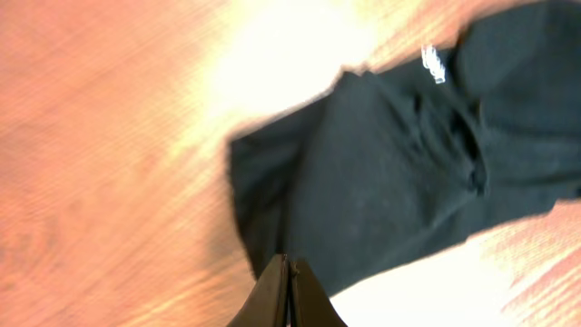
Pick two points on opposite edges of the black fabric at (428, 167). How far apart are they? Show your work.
Real size ≈ 17.7 cm
Edges: (390, 69), (457, 242)
Size in the image = √((457 - 390)² + (242 - 69)²) = 186 px
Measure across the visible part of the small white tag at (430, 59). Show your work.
Real size ≈ 3.7 cm
Edges: (424, 46), (442, 82)
Size in the image = √((442 - 424)² + (82 - 46)²) = 40 px
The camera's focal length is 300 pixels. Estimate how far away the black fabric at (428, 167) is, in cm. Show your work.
Depth = focal length × real size / size in the image = 300 × 17.7 / 186 = 28.5 cm
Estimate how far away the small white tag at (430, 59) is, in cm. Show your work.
Depth = focal length × real size / size in the image = 300 × 3.7 / 40 = 27.8 cm
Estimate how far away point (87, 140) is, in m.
0.274
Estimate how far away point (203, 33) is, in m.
0.269
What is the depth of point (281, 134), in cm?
27.6
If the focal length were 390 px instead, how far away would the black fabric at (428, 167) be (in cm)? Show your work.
Depth = focal length × real size / size in the image = 390 × 17.7 / 186 = 37.1 cm
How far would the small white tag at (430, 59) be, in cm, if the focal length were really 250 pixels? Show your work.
Depth = focal length × real size / size in the image = 250 × 3.7 / 40 = 23.1 cm
